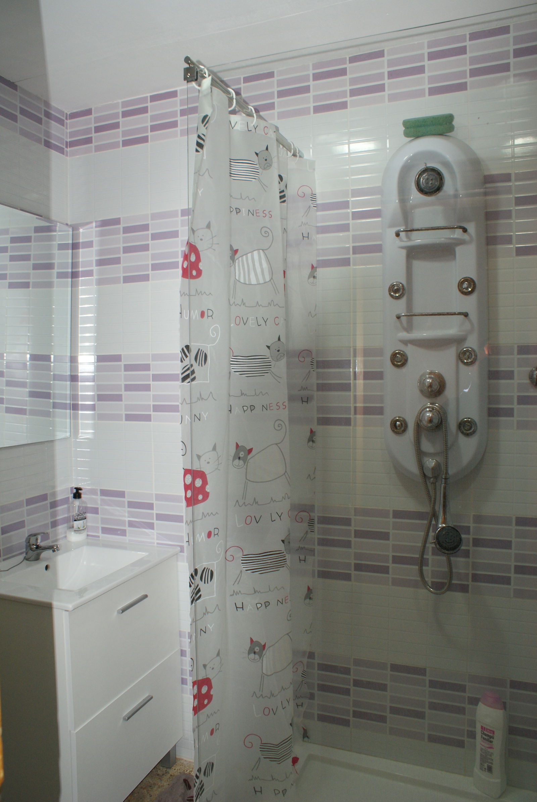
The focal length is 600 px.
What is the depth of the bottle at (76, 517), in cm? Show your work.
Edge pixels: (76, 486), (76, 541)
Physical span ≈ 20.5 cm
Span in pixels = 541 - 486 = 55 px
Distance = focal length * physical span / span in pixels = 600 * 20.5 / 55 = 223.6 cm
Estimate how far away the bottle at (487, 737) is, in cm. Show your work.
Edge pixels: (490, 690), (490, 796)
Physical span ≈ 31.1 cm
Span in pixels = 796 - 690 = 106 px
Distance = focal length * physical span / span in pixels = 600 * 31.1 / 106 = 176.0 cm
